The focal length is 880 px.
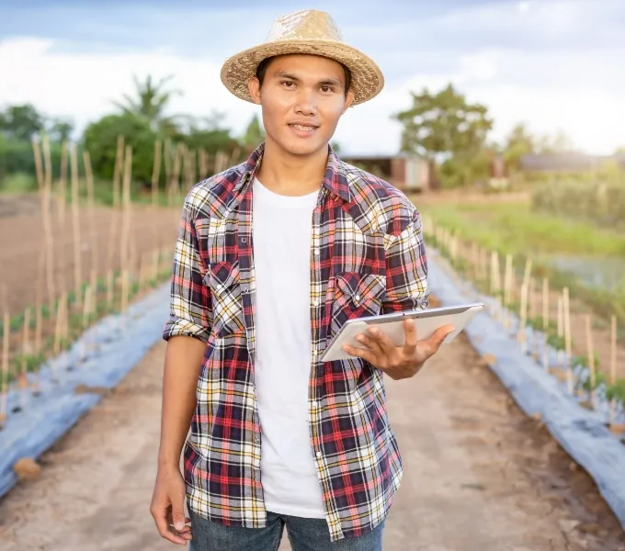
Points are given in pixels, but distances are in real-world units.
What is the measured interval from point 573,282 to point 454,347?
15.7 ft

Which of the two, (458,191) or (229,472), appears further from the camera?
(458,191)

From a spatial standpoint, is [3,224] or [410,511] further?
[3,224]

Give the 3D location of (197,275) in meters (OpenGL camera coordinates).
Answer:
(-0.19, 0.00, -1.41)

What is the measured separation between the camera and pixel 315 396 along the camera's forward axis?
130cm

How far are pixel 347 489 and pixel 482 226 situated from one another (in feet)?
57.8

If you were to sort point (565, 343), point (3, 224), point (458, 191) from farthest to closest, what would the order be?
point (458, 191)
point (3, 224)
point (565, 343)

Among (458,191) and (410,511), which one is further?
(458,191)

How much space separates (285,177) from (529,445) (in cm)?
260

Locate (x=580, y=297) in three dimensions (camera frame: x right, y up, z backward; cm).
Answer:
(278, -22, -909)

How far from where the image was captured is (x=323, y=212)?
1.36 metres

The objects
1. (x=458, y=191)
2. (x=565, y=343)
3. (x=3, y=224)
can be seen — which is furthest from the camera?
(x=458, y=191)

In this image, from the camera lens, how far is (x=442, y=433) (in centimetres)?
386

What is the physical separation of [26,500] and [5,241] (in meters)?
10.7

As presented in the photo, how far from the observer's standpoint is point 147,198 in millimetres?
24062

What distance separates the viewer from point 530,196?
22.7 meters

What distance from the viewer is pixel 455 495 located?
3.10 meters

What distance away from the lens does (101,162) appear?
25.4 m

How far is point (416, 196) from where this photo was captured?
2886cm

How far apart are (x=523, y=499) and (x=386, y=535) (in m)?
0.60

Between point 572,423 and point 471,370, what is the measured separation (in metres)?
1.41

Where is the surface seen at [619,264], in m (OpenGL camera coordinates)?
(4.25, 0.15, -12.10)

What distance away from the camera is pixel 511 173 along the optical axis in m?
32.5
